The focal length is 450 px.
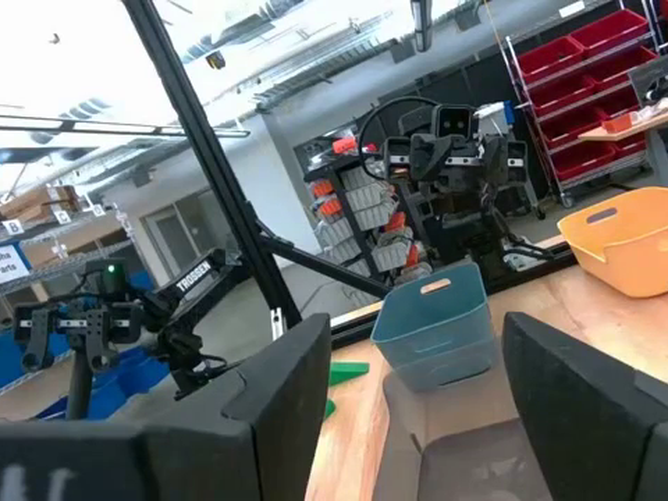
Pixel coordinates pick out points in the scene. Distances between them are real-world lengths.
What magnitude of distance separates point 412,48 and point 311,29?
104.1cm

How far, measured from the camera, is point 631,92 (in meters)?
3.310

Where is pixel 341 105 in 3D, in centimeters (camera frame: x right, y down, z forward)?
(9.4, -155.1, 481.4)

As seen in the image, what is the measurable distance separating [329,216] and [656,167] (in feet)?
6.440

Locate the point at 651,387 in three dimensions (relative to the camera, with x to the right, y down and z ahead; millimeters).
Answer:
(48, 21, 63)

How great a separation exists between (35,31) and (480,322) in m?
3.917

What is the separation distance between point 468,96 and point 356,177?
4.831ft

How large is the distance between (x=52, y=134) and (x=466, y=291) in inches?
176.77

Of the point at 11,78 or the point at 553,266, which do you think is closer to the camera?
the point at 553,266

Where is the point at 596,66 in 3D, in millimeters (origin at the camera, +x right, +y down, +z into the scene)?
(2091, -1471, 3397)

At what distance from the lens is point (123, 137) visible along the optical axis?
460.5cm

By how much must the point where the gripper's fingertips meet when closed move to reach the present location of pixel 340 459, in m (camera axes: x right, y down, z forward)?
(-0.013, 0.195, 0.350)

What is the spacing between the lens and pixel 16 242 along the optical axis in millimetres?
3159

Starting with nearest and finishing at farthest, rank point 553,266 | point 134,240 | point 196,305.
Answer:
point 553,266 < point 196,305 < point 134,240

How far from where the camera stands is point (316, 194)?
118.34 inches

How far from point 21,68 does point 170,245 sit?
76.72 inches

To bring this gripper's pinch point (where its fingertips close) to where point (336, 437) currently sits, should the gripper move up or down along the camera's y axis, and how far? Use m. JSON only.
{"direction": "down", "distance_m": 0.190}

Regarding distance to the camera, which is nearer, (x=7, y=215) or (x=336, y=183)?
(x=336, y=183)

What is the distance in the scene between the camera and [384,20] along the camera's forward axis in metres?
4.348

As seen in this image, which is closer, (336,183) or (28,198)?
(336,183)

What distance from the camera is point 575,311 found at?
525mm

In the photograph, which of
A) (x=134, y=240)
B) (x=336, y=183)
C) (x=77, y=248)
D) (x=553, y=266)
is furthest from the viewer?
(x=134, y=240)

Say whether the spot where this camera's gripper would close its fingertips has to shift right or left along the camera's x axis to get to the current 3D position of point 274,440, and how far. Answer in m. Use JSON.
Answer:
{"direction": "left", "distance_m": 0.029}

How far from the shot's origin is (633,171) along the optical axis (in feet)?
11.420

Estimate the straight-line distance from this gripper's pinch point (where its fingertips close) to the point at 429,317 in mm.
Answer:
562

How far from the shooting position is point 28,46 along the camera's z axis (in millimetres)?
3382

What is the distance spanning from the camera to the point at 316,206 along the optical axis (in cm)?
307.5
